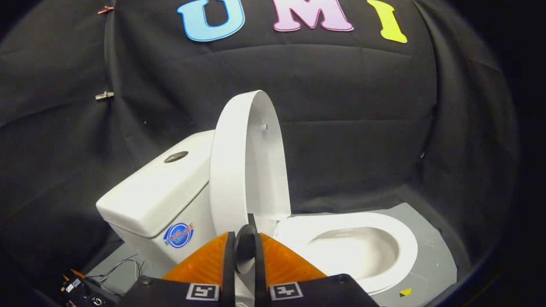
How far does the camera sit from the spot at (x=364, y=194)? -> 42.0in
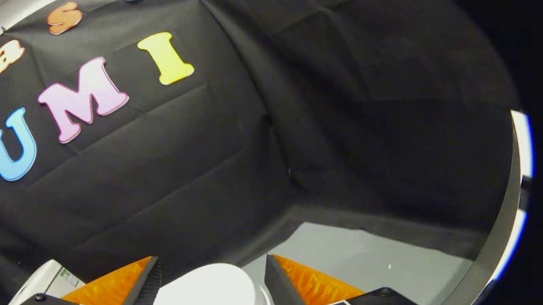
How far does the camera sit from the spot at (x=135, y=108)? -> 30.2in
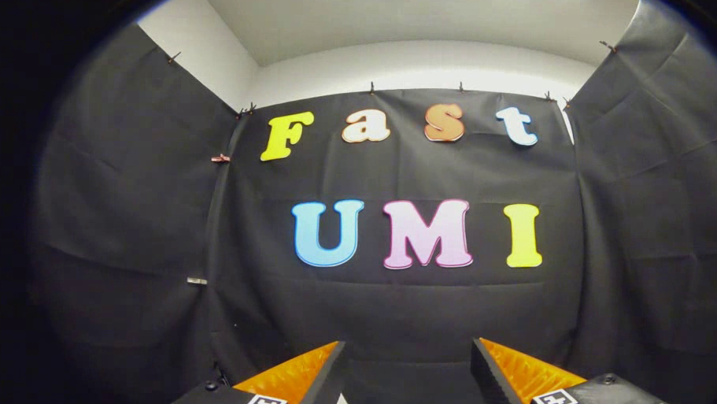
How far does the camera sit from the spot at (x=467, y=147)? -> 43.0in
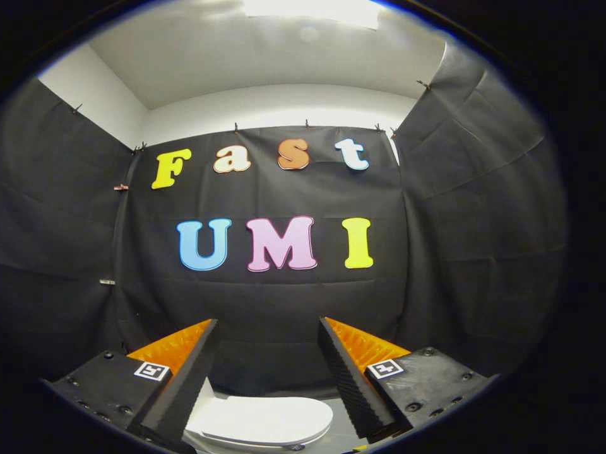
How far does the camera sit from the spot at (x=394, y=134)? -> 52.4in
